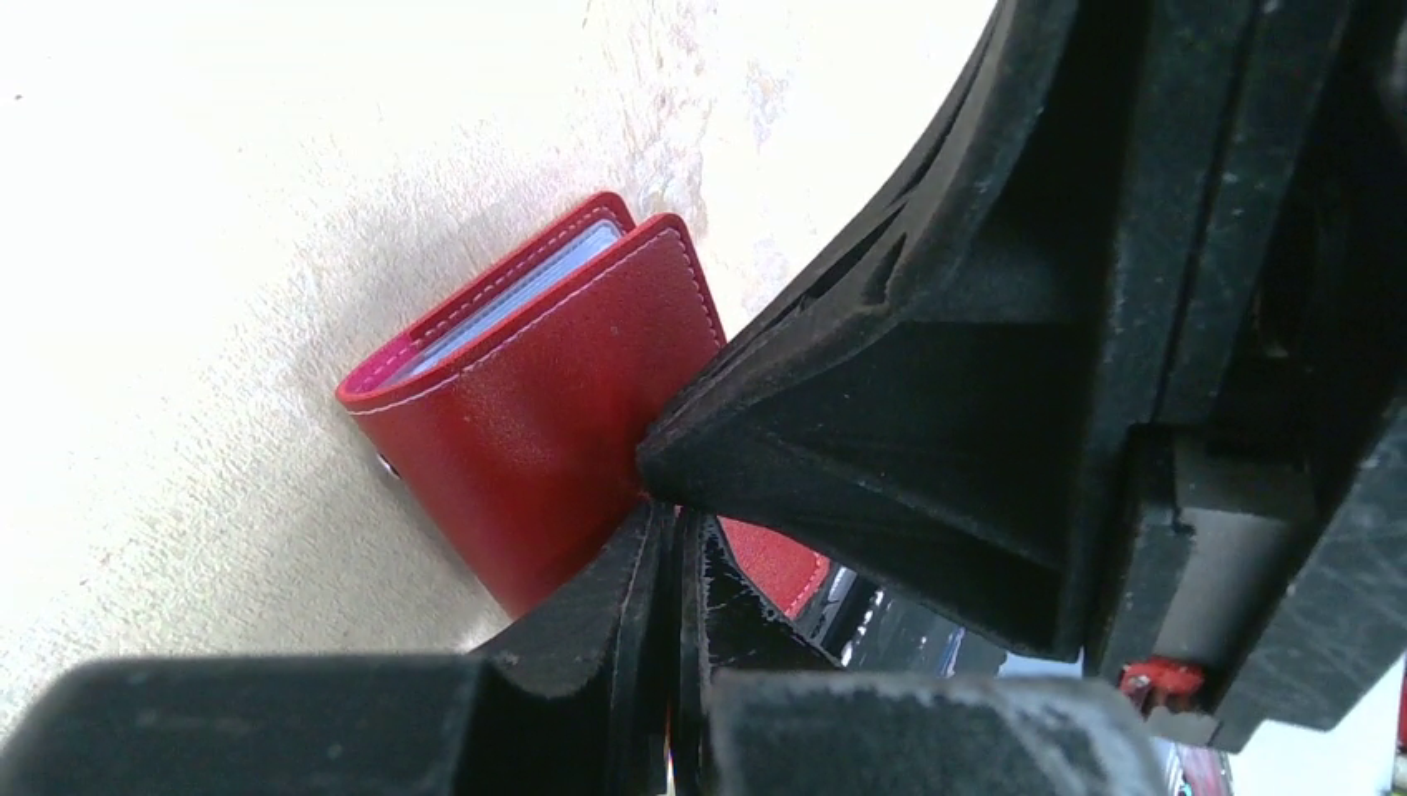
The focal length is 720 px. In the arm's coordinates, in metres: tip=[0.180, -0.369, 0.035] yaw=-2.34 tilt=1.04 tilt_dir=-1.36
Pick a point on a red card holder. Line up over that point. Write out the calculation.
Red card holder: at (505, 413)
Going straight down, the gripper lands at: (677, 519)
Error right in the image: about -0.034 m
Error up in the image: about 0.022 m
Image right, in the arm's axes = (cos(yaw), sin(yaw)) = (cos(-2.34), sin(-2.34)) = (-0.696, -0.718)
Image up, in the arm's axes = (-sin(yaw), cos(yaw)) = (0.718, -0.696)
Move = error right * image right + error up * image up = -0.034 * (-0.696, -0.718) + 0.022 * (0.718, -0.696) = (0.039, 0.009) m
Goal = tip + move = (0.180, -0.369) + (0.039, 0.009) = (0.219, -0.360) m
Distance to move = sqrt(0.039^2 + 0.009^2) = 0.040 m
Lined up before the move (within 0.02 m)? 0.040 >= 0.02, so no
